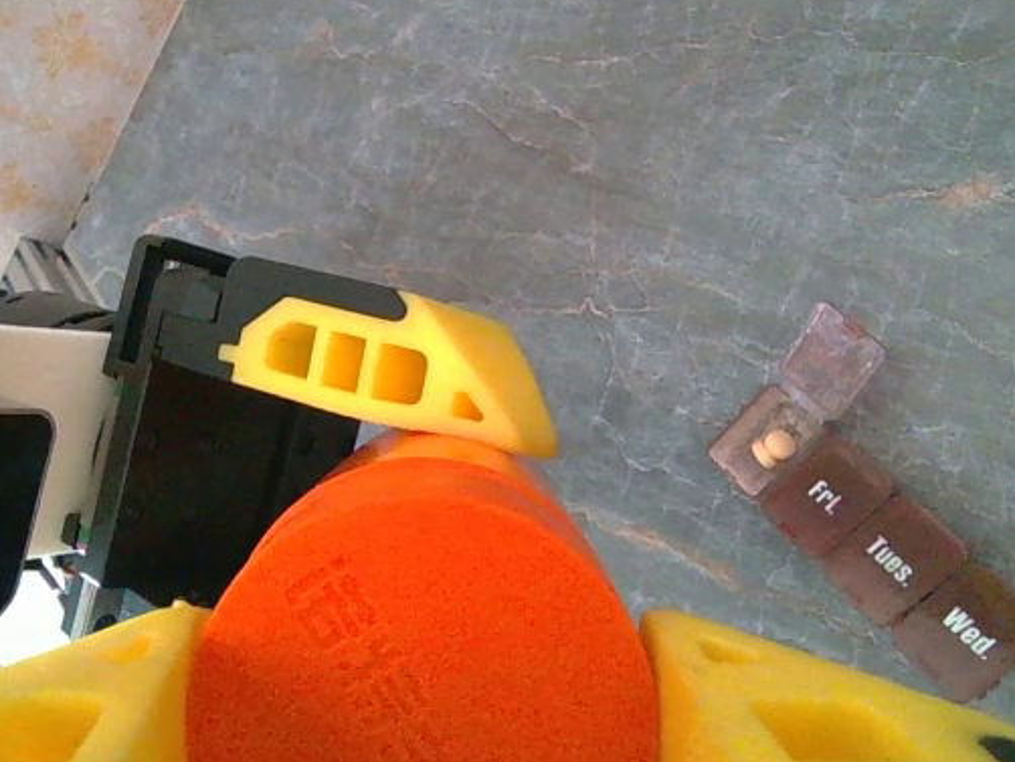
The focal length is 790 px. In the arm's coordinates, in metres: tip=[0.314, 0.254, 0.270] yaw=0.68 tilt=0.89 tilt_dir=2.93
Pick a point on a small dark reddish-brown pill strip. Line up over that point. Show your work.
Small dark reddish-brown pill strip: pixel (886, 552)
Going straight down, the gripper lands at: (431, 650)
Offset right in the picture ≈ 0.014 m
Offset up in the picture ≈ 0.001 m
Picture right, in the arm's axes = (cos(yaw), sin(yaw)) = (cos(0.68), sin(0.68)) = (0.778, 0.629)
Picture up, in the arm's axes = (-sin(yaw), cos(yaw)) = (-0.629, 0.778)
Move = offset right × picture right + offset up × picture up = 0.014 × (0.778, 0.629) + 0.001 × (-0.629, 0.778) = (0.010, 0.010) m
Goal = tip + move = (0.314, 0.254) + (0.010, 0.010) = (0.324, 0.264) m
Length of the move = √(0.010² + 0.010²) = 0.014 m
Already lined up (within 0.02 m)? 0.014 < 0.02, so yes
